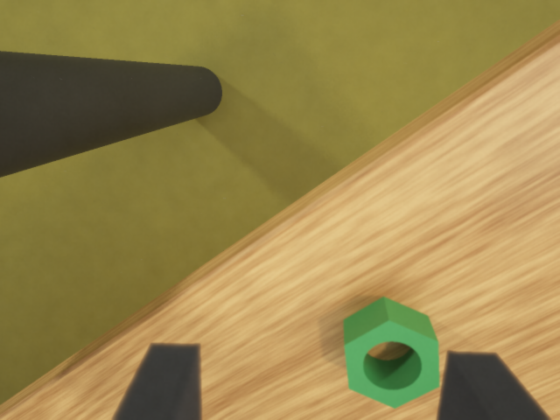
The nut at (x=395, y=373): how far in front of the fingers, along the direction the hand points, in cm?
9.4 centimeters
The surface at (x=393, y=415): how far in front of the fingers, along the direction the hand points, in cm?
10.4 centimeters
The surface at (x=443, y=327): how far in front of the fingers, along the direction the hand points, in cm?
10.0 centimeters
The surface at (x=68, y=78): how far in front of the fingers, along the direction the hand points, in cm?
28.5 centimeters
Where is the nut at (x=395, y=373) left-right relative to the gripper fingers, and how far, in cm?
right by 4.4 centimeters
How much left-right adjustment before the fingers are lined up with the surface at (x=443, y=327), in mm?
right by 67 millimeters
